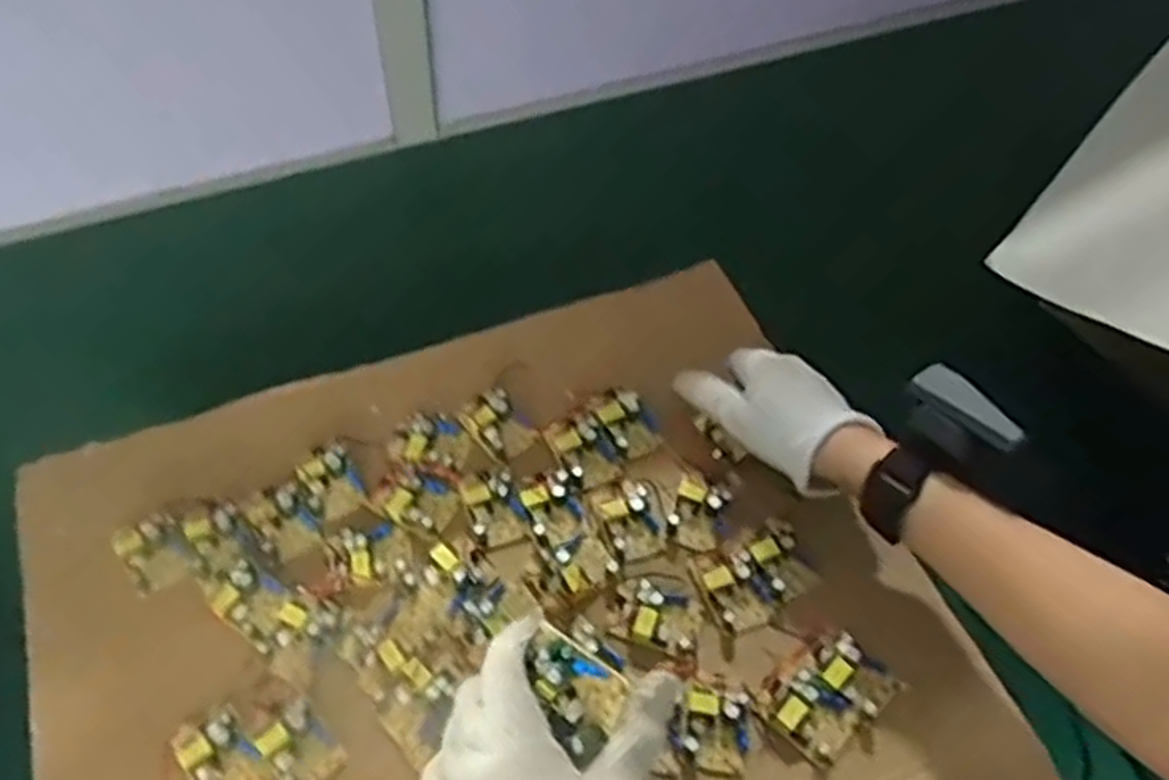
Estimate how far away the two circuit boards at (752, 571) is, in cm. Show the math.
Edge pixels: (706, 611), (806, 561)
True span ≈ 6.6 cm
Span in the image = √((806 − 706)² + (611 − 561)²) = 112 px
Focal length ≈ 910 px
Distance from the camera = focal length × true span ÷ span in the image = 910 × 6.6 ÷ 112 = 53.6 cm
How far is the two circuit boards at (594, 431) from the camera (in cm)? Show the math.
Edge pixels: (561, 467), (646, 405)
True span ≈ 7.0 cm
Span in the image = √((646 − 561)² + (467 − 405)²) = 105 px
Distance from the camera = focal length × true span ÷ span in the image = 910 × 7.0 ÷ 105 = 60.7 cm
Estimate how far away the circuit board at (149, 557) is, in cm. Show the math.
Edge pixels: (138, 520), (169, 586)
True span ≈ 4.3 cm
Span in the image = √((169 − 138)² + (586 − 520)²) = 73 px
Distance from the camera = focal length × true span ÷ span in the image = 910 × 4.3 ÷ 73 = 53.6 cm
